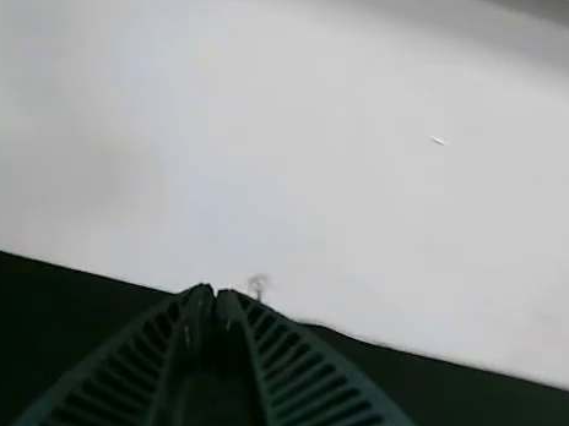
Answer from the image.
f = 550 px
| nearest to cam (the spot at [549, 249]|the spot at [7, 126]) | the spot at [7, 126] |
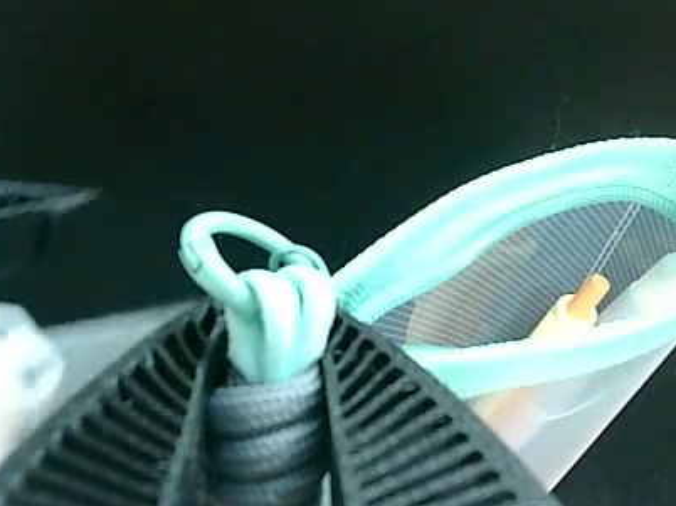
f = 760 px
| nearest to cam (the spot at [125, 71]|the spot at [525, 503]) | the spot at [525, 503] |
